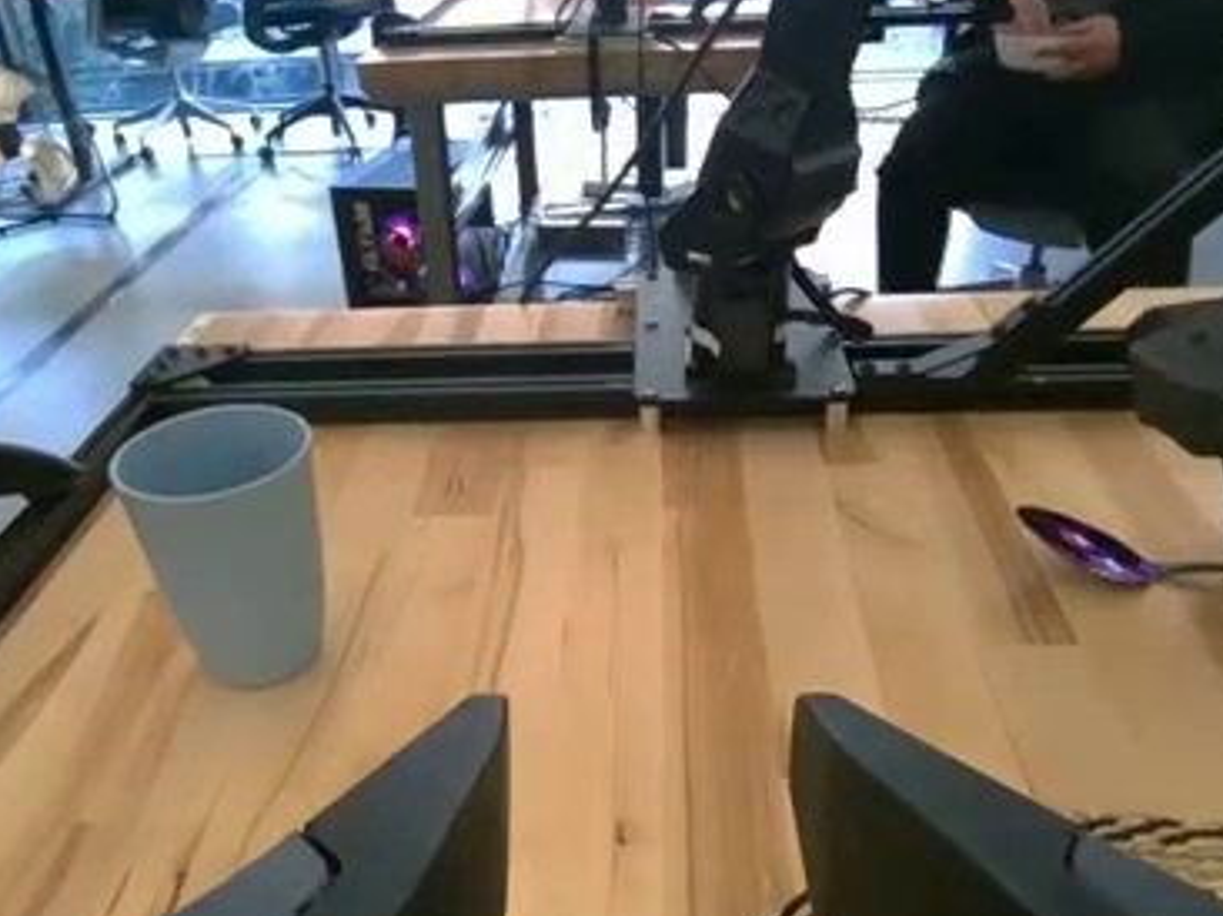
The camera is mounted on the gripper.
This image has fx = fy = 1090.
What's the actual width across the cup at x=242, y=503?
6.8 cm wide.
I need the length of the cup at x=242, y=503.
About 12.0 cm.
